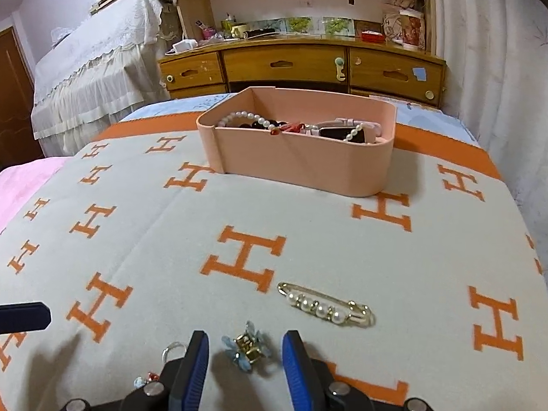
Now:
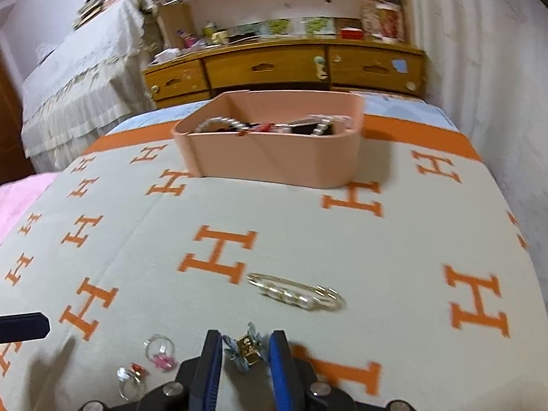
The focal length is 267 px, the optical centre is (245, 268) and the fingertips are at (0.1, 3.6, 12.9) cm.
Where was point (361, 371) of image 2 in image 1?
[388, 390]
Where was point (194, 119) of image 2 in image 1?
[217, 112]
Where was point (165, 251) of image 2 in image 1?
[185, 250]
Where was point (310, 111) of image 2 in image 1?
[338, 114]
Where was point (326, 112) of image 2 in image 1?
[355, 117]
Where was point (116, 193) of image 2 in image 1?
[130, 184]
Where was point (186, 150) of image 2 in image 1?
[210, 144]
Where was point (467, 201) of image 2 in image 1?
[490, 221]
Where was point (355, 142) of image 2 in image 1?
[388, 151]
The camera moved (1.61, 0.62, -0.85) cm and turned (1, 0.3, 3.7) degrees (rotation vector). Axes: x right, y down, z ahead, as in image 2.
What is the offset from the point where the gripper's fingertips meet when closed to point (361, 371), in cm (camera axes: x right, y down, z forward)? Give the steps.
In image 1: (388, 390)
Lens distortion: too large to triangulate
Depth ≈ 11.2 cm
Right of the camera ≈ 5.6 cm
Down from the camera ≈ 4.9 cm
Offset = (right, down, depth) - fingertips = (5.6, 4.9, 11.2) - (0.1, 3.6, 12.9) = (5.5, 1.3, -1.7) cm
If I closed now, would that point be between the fingertips? no
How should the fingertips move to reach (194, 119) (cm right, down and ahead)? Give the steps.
In image 1: (217, 112)
Lens distortion: too large to triangulate
Depth ≈ 25.2 cm
Right of the camera ≈ -5.6 cm
Down from the camera ≈ -16.1 cm
Offset = (right, down, depth) - fingertips = (-5.6, -16.1, 25.2) - (0.1, 3.6, 12.9) = (-5.7, -19.7, 12.3) cm
If I closed now, would that point be between the fingertips? no
